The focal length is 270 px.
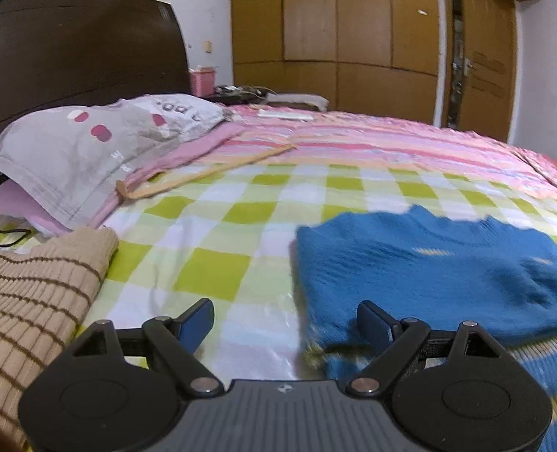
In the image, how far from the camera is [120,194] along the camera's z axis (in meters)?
0.342

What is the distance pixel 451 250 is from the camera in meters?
0.230

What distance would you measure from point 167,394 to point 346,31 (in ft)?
7.517

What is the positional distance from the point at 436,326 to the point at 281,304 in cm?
11.1

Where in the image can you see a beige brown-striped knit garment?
(35, 300)

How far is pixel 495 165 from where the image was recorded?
57.7cm

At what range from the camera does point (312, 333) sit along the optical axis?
0.154 m

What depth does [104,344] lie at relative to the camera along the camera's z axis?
0.075 m

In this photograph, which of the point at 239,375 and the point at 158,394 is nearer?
the point at 158,394

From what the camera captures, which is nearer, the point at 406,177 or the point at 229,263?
the point at 229,263

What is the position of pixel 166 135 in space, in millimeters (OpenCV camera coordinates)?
(-228, -187, 505)

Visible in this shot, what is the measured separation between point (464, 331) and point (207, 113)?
2.342 feet

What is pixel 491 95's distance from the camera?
1.898m

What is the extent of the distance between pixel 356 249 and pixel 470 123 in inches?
111.21

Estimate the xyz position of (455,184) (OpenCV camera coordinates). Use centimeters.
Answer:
(30.9, -7.7, 40.6)

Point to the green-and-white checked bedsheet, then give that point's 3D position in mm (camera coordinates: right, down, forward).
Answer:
[216, 264], at (-54, 33, 234)

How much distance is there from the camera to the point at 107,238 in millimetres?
234

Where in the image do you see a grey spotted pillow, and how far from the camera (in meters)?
[94, 150], 0.332 meters

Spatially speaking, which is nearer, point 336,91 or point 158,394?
point 158,394

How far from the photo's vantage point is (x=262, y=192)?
1.215 feet
